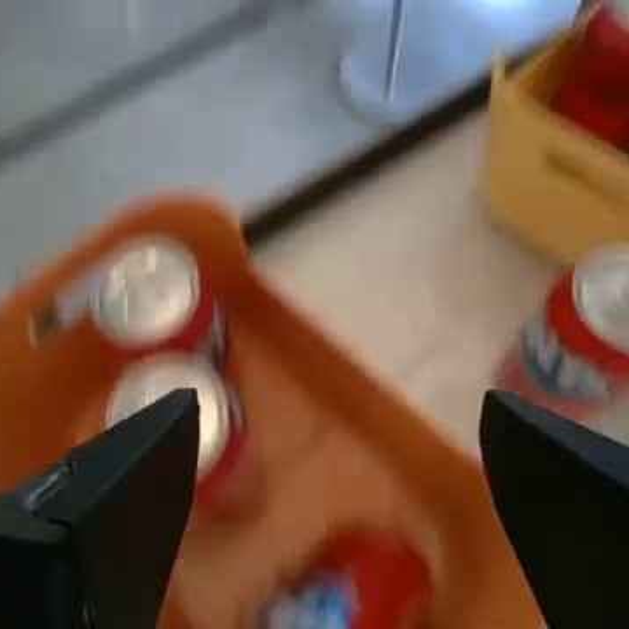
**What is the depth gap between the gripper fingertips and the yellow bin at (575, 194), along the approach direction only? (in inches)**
9.8 in or so.

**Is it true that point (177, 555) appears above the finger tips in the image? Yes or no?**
No.

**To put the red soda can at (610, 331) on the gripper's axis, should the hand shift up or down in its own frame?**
Shift down.

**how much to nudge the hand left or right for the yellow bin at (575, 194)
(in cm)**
Approximately 17.2 cm to the right.

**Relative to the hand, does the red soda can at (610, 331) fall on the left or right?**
Right, I think.

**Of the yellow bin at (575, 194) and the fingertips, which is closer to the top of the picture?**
The yellow bin at (575, 194) is closer to the top edge than the fingertips.

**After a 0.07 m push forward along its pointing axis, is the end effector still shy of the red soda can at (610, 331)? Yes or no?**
yes

